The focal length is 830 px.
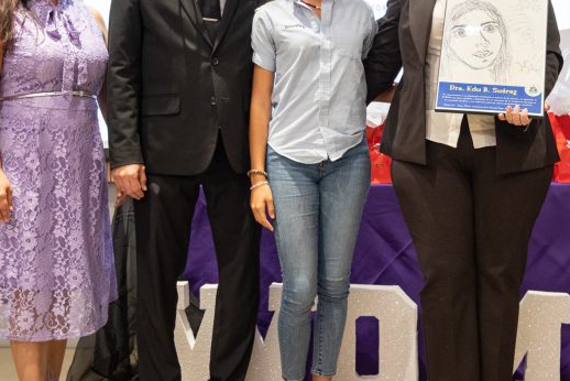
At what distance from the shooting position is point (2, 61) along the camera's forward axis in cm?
243

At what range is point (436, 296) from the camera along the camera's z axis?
2432 millimetres

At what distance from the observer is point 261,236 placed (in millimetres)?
2856

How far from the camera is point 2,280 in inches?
96.1

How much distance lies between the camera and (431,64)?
2358 millimetres

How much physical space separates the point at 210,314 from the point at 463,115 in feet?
4.00

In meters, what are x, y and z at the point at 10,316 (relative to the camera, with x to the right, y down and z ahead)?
(-0.78, 0.35, 2.46)

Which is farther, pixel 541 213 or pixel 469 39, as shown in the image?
pixel 541 213

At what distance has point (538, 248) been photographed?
2932 mm

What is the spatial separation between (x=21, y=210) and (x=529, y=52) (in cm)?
150

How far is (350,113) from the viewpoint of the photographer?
246 centimetres

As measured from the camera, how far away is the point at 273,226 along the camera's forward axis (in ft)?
8.39

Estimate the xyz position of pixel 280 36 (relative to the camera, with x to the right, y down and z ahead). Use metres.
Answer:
(-0.01, -0.45, 2.43)

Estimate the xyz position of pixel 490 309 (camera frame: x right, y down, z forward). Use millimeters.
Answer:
(600, 348, 2415)

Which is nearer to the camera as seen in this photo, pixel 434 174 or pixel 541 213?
pixel 434 174

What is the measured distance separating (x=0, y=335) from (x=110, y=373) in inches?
30.0

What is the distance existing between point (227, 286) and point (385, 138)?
2.27 feet

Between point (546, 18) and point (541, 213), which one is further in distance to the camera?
point (541, 213)

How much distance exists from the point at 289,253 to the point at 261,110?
44 cm

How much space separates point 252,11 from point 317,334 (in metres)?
1.03

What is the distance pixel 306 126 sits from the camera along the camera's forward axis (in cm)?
243
